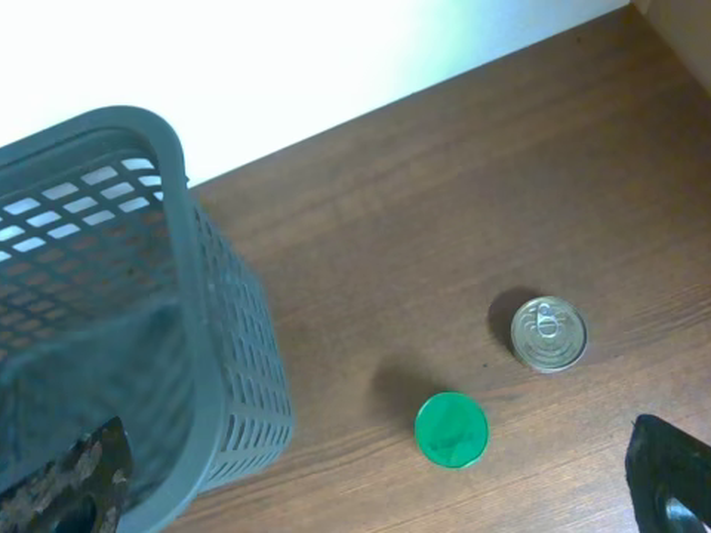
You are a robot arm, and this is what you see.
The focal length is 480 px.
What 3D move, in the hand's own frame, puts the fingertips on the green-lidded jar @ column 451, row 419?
right: 6.0 centimetres, then down: 23.3 centimetres, then forward: 26.2 centimetres
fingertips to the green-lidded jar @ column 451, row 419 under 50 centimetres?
yes
